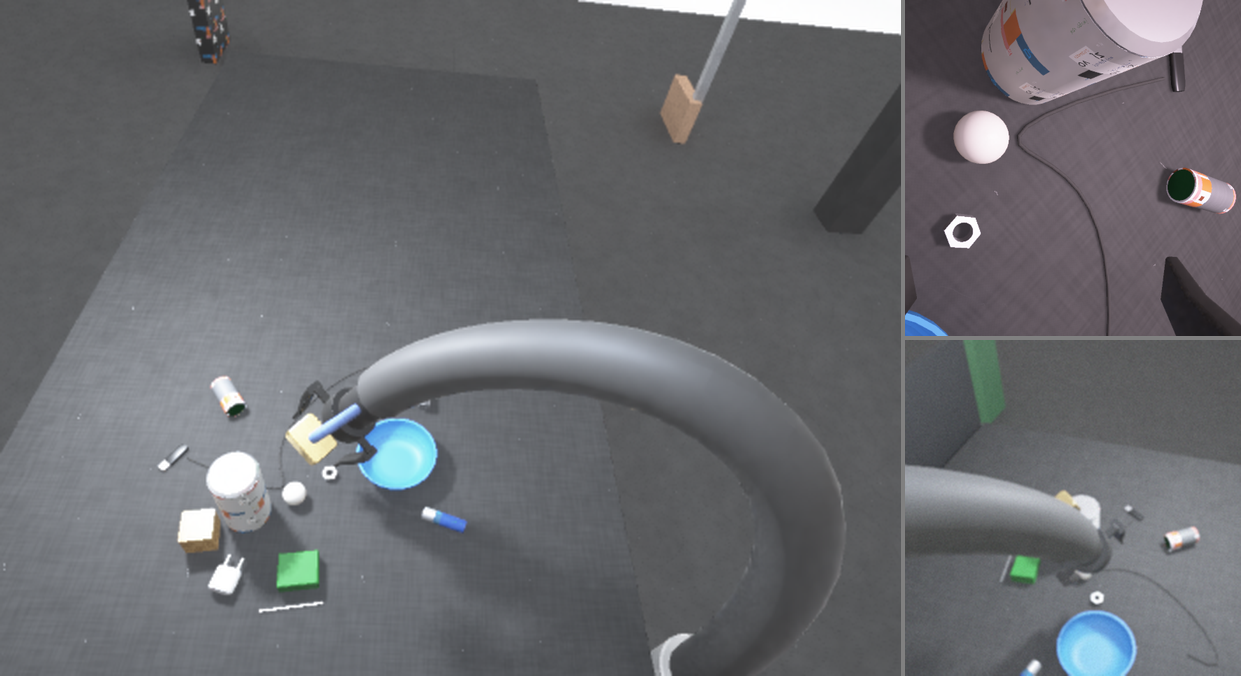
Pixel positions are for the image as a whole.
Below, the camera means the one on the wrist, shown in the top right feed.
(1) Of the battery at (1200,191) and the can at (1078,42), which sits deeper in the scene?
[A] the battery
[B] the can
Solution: A
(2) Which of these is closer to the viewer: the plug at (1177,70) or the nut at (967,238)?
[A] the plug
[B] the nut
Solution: B
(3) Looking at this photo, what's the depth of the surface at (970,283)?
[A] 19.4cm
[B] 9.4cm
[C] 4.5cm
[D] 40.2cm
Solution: A
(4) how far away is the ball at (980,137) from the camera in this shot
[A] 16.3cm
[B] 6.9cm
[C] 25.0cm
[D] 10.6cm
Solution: A
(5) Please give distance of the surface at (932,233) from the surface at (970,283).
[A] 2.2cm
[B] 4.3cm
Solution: B
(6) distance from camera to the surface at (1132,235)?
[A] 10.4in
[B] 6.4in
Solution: A
